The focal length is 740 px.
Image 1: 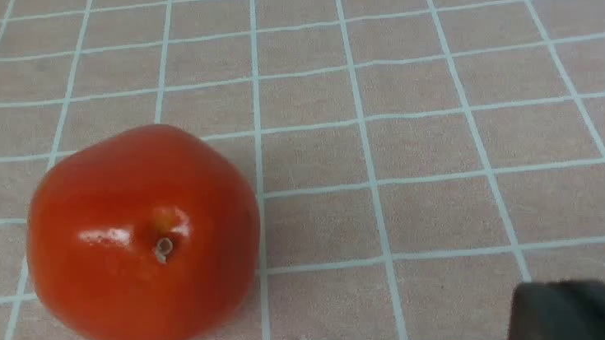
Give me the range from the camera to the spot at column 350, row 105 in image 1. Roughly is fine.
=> 14 inches
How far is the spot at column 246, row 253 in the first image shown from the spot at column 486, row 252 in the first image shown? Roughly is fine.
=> 4 inches
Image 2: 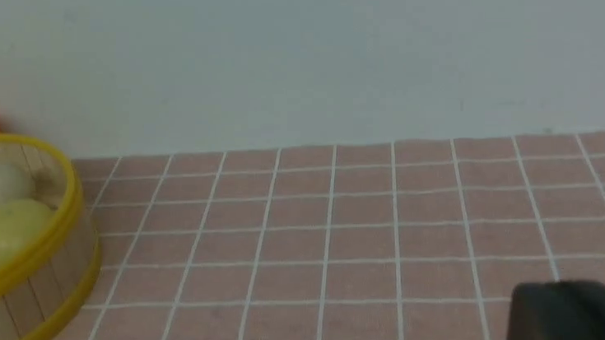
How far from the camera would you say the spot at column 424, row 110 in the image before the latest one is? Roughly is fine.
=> 13 inches
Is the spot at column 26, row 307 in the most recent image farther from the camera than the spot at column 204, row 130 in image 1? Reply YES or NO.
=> YES
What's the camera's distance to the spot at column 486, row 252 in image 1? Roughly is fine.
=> 11 inches
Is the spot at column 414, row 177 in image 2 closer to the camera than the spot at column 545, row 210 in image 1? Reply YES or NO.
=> NO
